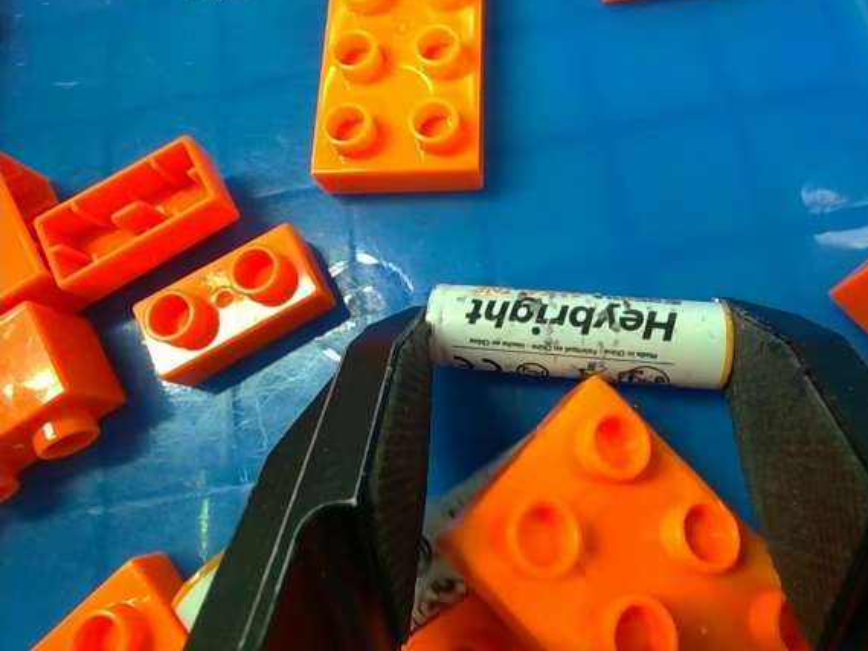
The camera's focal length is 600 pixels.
Prompt: How long is the battery at (578, 340), measured along its longest visible side? Give it in centimetres. Round it. Format: JSON
Response: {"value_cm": 5}

Prompt: So how far away from us is the orange block at (609, 506) in this picture? Give it in centimetres. Round it. Format: JSON
Response: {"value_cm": 8}

Prompt: Please tell me the depth of the battery at (578, 340) as seen from the camera. Give it in centimetres. Round it. Format: JSON
Response: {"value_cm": 10}

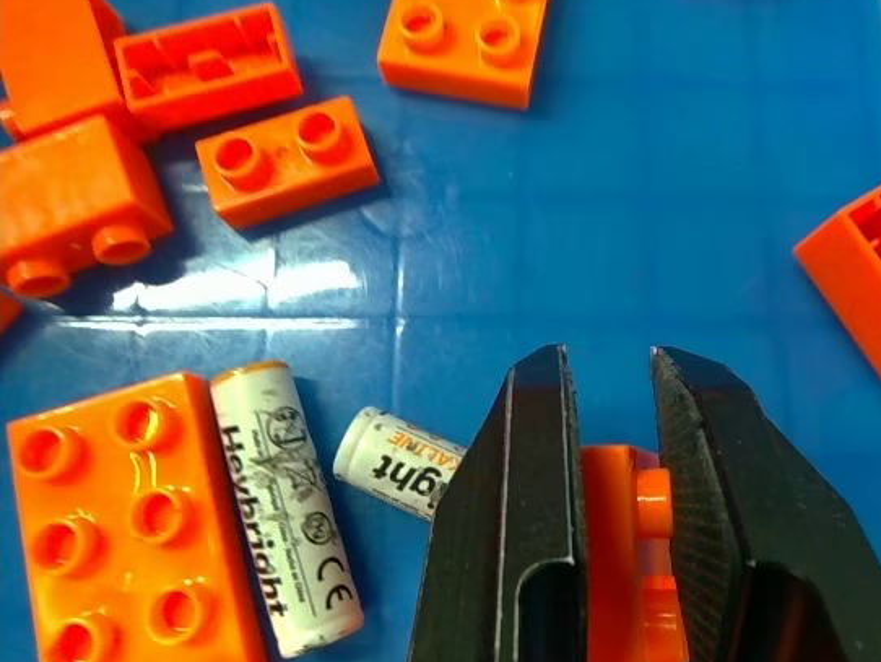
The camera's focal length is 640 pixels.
Prompt: How long is the longer battery at (286, 508), measured along its longest visible side? Give it in centimetres. Round it. Format: JSON
Response: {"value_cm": 5}

Prompt: So how far away from us is the blue bin at (652, 233) in this picture? Give it in centimetres. Round it. Format: JSON
Response: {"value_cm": 13}

Prompt: Please tell me the depth of the shorter battery at (399, 462) as seen from the camera. Give it in centimetres. Round it. Format: JSON
Response: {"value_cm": 11}

